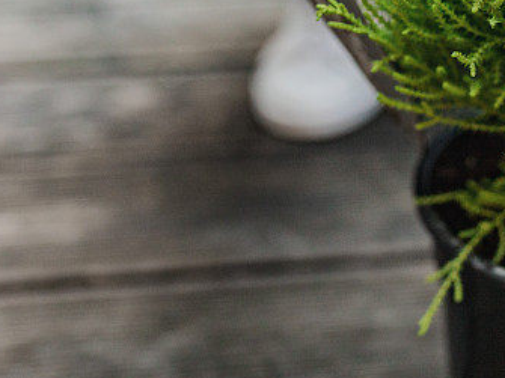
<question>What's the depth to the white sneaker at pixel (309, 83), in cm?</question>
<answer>~97.7 centimetres.</answer>
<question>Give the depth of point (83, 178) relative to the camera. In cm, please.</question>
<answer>~94.4 centimetres.</answer>
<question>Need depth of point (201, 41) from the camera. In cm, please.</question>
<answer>~112.6 centimetres.</answer>
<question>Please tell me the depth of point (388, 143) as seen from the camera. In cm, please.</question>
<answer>~98.0 centimetres.</answer>
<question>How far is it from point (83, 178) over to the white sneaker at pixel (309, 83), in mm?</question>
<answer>~167 millimetres.</answer>
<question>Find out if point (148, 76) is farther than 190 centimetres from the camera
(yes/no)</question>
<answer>No.</answer>
